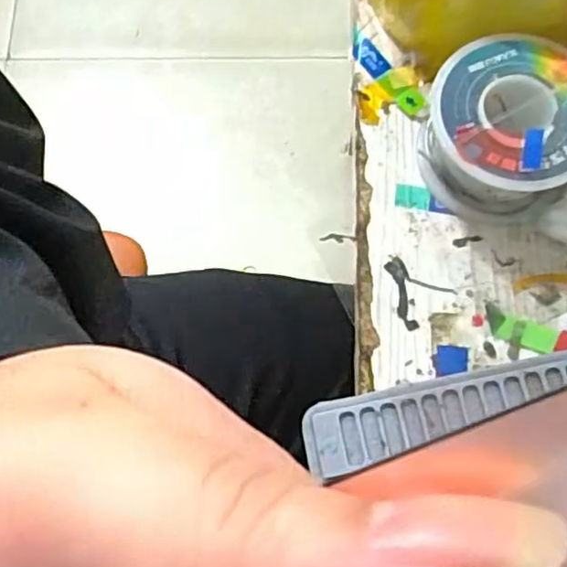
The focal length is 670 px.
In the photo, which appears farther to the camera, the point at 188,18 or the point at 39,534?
the point at 188,18

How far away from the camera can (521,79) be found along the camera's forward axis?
21.3 centimetres

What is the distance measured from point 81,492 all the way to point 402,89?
8.01 inches

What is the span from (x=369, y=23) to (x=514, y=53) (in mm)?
63

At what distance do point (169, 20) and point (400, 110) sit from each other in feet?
3.37

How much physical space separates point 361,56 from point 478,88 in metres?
0.06

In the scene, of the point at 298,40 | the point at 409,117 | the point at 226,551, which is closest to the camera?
the point at 226,551

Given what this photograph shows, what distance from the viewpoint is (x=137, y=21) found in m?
1.16

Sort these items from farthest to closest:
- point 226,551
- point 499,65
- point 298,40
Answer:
point 298,40, point 499,65, point 226,551

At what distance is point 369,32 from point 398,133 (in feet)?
0.14

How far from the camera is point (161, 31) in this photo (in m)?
1.16

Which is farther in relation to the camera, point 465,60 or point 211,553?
point 465,60

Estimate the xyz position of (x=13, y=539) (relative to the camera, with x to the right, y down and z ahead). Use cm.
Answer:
(-3.2, 3.1, 8.1)

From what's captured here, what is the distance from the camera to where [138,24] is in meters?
1.17

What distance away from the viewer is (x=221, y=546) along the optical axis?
0.252 feet

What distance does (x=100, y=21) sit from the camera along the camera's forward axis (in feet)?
3.83

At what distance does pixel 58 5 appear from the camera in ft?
3.87

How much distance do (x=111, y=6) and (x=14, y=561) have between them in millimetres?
1230

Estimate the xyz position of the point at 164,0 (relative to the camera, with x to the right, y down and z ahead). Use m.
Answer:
(-0.207, -0.492, 1.167)

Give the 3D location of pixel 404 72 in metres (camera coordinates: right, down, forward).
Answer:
(0.045, -0.078, 0.249)

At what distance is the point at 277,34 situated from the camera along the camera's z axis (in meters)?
1.15

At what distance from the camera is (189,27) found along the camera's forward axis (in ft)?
3.81

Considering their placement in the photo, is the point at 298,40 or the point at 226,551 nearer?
the point at 226,551
